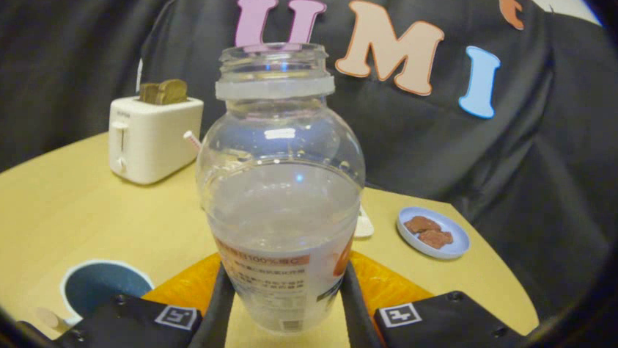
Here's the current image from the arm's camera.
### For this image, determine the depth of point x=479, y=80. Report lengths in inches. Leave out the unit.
24.6

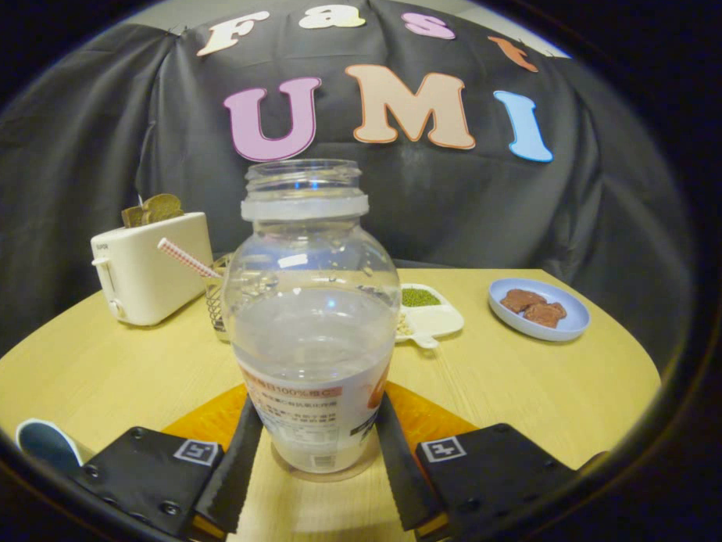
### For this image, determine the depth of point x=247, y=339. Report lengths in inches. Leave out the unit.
2.8

